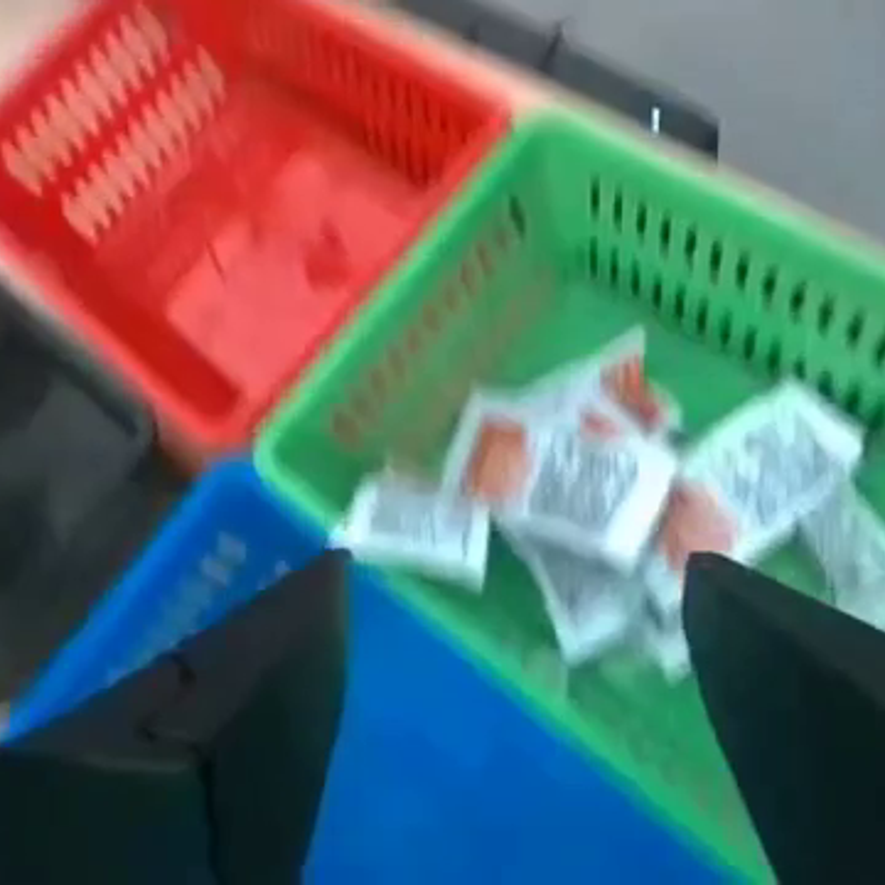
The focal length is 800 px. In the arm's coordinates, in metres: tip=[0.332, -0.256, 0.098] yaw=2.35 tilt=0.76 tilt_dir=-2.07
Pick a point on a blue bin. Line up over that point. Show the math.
Blue bin: at (468, 800)
Going straight down, the gripper lands at: (585, 648)
Offset right in the picture ≈ -0.033 m
Offset up in the picture ≈ -0.035 m
Picture right, in the arm's axes = (cos(yaw), sin(yaw)) = (cos(2.35), sin(2.35)) = (-0.703, 0.711)
Picture up, in the arm's axes = (-sin(yaw), cos(yaw)) = (-0.711, -0.703)
Move = offset right × picture right + offset up × picture up = -0.033 × (-0.703, 0.711) + (-0.035) × (-0.711, -0.703) = (0.048, 0.001) m
New position = tip + move = (0.332, -0.256) + (0.048, 0.001) = (0.380, -0.255) m
Distance to move = √(0.048² + 0.001²) = 0.048 m
Already lined up (within 0.02 m)? 0.048 ≥ 0.02, so no
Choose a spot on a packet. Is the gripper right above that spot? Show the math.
Packet: at (411, 527)
Going straight down, the gripper lands at: (585, 648)
Offset right in the picture ≈ -0.033 m
Offset up in the picture ≈ 0.023 m
Picture right, in the arm's axes = (cos(yaw), sin(yaw)) = (cos(2.35), sin(2.35)) = (-0.703, 0.711)
Picture up, in the arm's axes = (-sin(yaw), cos(yaw)) = (-0.711, -0.703)
Move = offset right × picture right + offset up × picture up = -0.033 × (-0.703, 0.711) + 0.023 × (-0.711, -0.703) = (0.007, -0.040) m
New position = tip + move = (0.332, -0.256) + (0.007, -0.040) = (0.339, -0.296) m
Distance to move = √(0.007² + (-0.040)²) = 0.041 m
Lined up (within 0.02 m)? 0.041 ≥ 0.02, so no
